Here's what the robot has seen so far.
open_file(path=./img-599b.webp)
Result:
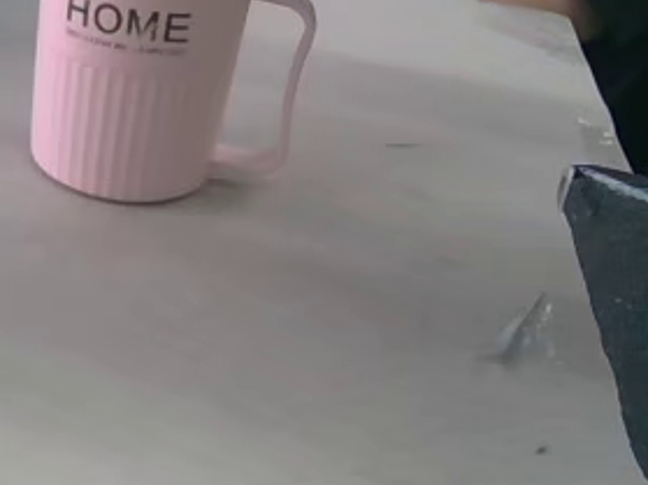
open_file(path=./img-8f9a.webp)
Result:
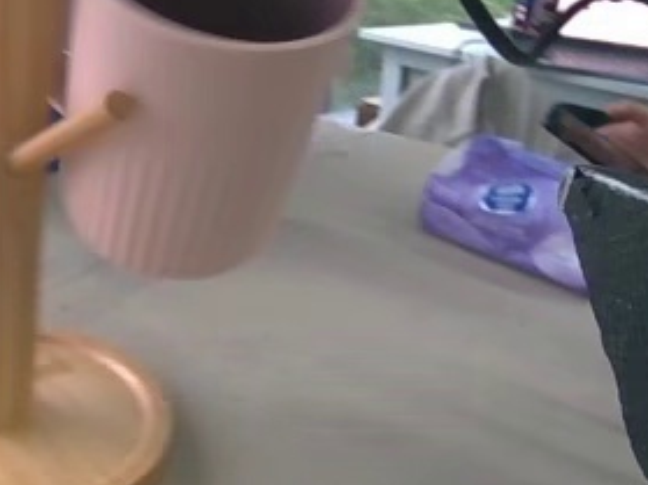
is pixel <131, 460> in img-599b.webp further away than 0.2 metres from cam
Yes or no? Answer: Yes
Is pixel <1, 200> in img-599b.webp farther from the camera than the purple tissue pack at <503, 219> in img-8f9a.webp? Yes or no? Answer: No
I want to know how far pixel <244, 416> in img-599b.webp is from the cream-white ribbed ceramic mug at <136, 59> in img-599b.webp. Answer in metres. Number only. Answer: 0.126
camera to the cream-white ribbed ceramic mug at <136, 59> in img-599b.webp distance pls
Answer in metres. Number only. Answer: 0.306
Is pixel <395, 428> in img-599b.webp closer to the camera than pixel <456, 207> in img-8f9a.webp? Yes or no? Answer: Yes
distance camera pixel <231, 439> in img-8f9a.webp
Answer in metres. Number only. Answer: 0.356
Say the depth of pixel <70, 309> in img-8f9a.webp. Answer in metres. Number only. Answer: 0.427
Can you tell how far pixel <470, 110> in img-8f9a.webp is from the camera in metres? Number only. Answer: 1.285
